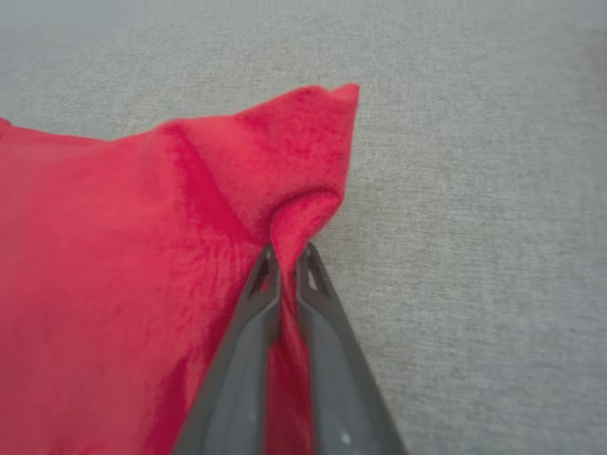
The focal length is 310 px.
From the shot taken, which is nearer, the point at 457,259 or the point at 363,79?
the point at 457,259

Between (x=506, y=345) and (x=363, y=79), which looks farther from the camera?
(x=363, y=79)

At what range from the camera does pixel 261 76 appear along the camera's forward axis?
0.194 m

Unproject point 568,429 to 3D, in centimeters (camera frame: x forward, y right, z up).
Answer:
(10.5, 8.5, -6.5)

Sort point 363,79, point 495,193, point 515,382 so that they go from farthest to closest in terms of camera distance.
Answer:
point 363,79 → point 495,193 → point 515,382

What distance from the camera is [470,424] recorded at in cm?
10.7

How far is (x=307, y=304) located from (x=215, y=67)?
187mm

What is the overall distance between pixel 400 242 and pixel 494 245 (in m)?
0.036

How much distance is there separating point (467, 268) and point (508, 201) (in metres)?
0.038

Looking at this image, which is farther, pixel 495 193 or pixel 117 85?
pixel 117 85

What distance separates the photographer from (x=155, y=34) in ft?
0.784

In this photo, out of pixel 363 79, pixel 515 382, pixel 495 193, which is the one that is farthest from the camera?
pixel 363 79

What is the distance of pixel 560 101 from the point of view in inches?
6.67

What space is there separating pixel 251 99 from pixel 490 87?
131mm

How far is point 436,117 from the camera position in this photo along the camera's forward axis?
167 mm

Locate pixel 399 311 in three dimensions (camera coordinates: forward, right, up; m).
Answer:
(0.123, 0.036, -0.032)

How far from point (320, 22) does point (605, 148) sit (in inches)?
7.30

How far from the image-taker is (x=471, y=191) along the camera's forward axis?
5.71 inches

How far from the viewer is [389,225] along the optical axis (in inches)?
5.48

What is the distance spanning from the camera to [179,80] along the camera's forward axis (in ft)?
0.652

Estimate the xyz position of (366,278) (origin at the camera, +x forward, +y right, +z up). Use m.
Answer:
(0.130, 0.025, -0.021)

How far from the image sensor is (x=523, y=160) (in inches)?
5.97

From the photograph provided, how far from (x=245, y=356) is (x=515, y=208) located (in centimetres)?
13.1
